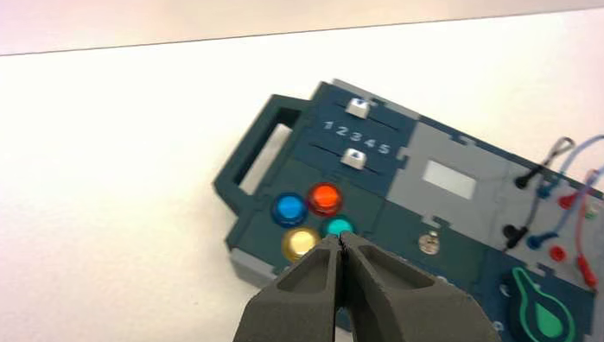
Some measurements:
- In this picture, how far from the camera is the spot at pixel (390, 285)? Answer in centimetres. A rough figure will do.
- 9 centimetres
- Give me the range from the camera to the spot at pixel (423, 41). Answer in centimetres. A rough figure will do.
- 56 centimetres
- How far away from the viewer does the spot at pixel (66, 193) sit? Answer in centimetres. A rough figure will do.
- 41 centimetres
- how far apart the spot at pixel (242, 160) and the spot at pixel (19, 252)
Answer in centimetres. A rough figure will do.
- 25 centimetres
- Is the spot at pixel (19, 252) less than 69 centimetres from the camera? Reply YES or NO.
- YES
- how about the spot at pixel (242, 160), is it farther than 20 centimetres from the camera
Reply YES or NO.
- YES
